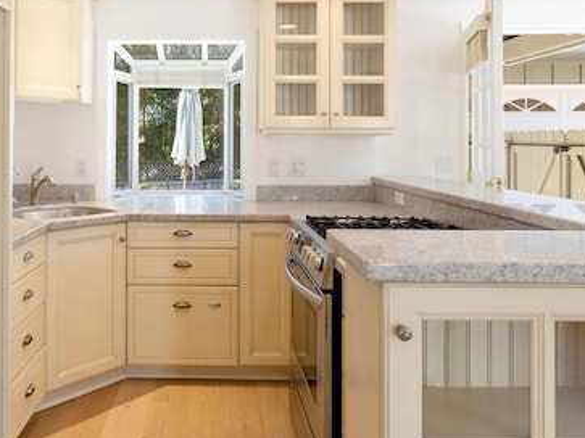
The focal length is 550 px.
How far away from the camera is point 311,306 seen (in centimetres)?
201

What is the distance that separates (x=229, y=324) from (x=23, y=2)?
1987 millimetres

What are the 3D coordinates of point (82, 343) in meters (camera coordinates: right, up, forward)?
(-1.00, -0.59, 2.61)

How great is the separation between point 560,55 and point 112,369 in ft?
15.8

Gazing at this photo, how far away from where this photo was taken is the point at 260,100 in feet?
10.1

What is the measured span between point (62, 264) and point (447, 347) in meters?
1.87

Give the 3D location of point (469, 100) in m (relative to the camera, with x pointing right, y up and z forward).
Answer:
(1.10, 0.74, 3.46)

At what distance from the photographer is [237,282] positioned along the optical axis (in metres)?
2.82

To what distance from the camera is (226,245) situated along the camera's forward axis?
110 inches

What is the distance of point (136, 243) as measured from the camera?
2783 millimetres

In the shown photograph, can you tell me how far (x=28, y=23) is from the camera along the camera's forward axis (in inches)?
108

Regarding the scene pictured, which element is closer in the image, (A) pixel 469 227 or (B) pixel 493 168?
(A) pixel 469 227

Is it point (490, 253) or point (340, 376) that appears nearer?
point (490, 253)

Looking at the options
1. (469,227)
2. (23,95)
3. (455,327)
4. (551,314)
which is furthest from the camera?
(23,95)

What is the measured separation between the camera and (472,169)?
3395 millimetres

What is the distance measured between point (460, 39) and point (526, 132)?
1734mm

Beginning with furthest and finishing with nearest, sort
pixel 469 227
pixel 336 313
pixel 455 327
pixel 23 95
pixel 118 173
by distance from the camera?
pixel 118 173 → pixel 23 95 → pixel 469 227 → pixel 336 313 → pixel 455 327

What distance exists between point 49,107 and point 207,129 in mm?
1160

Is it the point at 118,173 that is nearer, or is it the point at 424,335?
the point at 424,335

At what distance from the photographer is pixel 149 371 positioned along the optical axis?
2881mm

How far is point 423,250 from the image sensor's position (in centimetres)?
111

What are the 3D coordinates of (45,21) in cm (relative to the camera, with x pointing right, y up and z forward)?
(-132, 106, 280)

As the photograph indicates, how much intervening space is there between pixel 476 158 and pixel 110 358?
2303mm
